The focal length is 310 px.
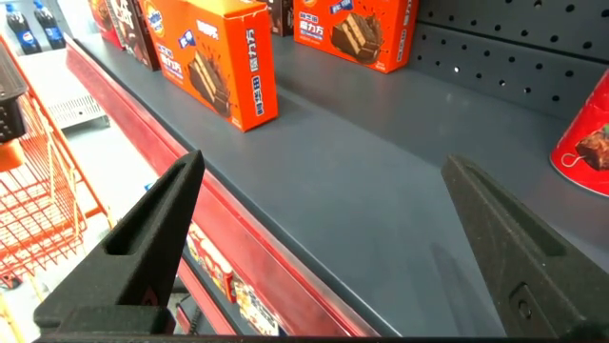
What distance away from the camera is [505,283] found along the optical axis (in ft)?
0.282

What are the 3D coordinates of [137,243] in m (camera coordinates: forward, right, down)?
(0.083, -0.044, 0.020)

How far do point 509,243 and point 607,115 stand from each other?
0.171m

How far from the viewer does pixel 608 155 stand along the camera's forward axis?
0.633 feet

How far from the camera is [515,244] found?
3.21 inches

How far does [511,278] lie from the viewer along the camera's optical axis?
3.28 inches

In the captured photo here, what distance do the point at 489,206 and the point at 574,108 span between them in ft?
0.899

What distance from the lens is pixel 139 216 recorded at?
88 millimetres

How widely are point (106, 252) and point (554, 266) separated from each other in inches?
4.29

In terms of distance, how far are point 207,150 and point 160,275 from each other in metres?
0.173

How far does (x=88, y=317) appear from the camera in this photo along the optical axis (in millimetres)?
58

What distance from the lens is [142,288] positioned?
0.074 meters

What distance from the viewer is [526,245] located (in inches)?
3.14

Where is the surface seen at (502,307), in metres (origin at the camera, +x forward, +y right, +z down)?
(0.087, 0.056, 0.039)

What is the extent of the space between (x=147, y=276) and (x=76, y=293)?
0.047 feet

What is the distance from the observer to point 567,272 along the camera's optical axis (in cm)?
7.2

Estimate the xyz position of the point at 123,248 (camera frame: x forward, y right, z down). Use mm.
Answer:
(81, -47, 20)
